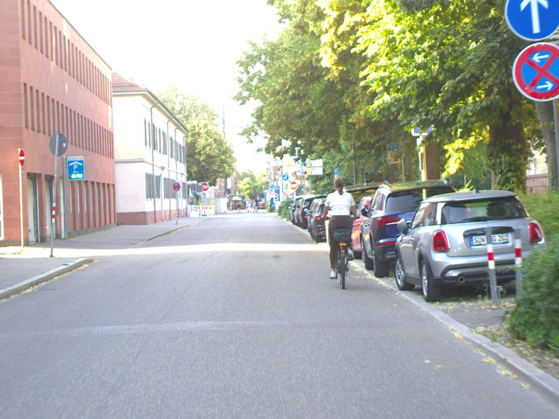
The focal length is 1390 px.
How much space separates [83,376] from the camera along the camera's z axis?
38.9ft

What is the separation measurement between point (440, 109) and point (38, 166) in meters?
15.6

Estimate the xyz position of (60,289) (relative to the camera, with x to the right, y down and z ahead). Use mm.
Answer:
(-4094, 1487, 26010)

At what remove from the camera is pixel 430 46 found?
35.1 metres

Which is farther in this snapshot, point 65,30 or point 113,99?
point 113,99

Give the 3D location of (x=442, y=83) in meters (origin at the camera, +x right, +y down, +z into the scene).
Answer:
(4.14, -3.18, 35.29)

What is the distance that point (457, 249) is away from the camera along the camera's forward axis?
60.0 feet

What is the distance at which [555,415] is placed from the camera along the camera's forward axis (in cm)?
973

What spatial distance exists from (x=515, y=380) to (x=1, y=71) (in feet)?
121

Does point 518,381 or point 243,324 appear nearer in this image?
point 518,381

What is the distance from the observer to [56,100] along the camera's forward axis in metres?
52.1

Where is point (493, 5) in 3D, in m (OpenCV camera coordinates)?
(5.37, -5.09, 35.03)

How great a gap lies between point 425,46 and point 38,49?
17.2 m

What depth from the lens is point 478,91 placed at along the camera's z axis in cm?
3474

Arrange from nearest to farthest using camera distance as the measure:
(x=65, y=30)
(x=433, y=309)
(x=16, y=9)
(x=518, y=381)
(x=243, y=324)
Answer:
(x=518, y=381) < (x=243, y=324) < (x=433, y=309) < (x=16, y=9) < (x=65, y=30)

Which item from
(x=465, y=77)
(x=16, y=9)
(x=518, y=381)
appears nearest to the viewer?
(x=518, y=381)

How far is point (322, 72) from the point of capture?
48307 millimetres

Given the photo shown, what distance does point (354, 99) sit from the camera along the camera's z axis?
5149 cm

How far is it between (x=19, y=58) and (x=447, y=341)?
34.1 meters

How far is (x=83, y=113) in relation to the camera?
60.7 meters

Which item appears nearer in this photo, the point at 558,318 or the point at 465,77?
the point at 558,318

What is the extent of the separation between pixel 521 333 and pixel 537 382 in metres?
2.32

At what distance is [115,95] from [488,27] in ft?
148
